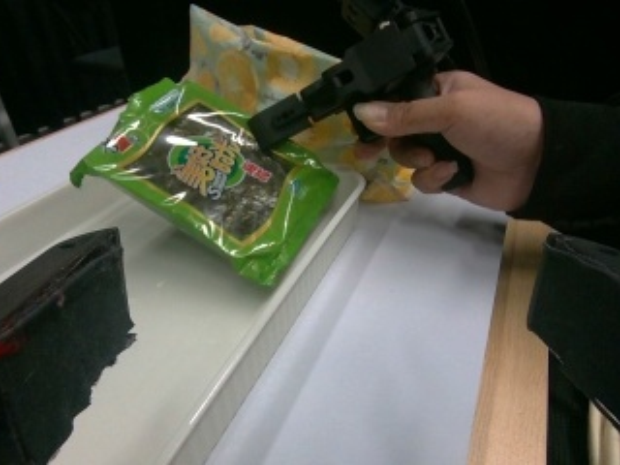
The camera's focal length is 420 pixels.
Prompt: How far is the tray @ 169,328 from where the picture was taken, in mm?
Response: 238 mm

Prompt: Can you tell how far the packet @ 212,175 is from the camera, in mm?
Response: 264 mm

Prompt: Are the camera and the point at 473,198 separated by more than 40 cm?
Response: no

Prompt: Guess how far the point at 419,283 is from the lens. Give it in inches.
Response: 10.8 in

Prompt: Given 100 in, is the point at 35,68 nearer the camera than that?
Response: yes

